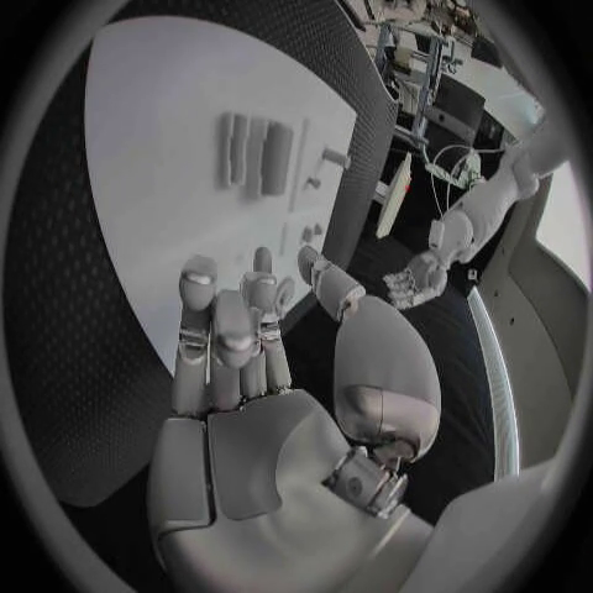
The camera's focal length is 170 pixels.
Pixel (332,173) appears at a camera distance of 28.1 centimeters.
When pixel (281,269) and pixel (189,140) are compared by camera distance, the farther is pixel (281,269).
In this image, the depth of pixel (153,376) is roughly 16.6 centimeters.
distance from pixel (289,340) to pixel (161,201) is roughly 84.9 centimeters
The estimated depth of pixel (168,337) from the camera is 16.3 centimeters.
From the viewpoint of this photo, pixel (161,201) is 10.2 centimeters away.
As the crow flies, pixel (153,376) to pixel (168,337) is 6.2 centimeters.
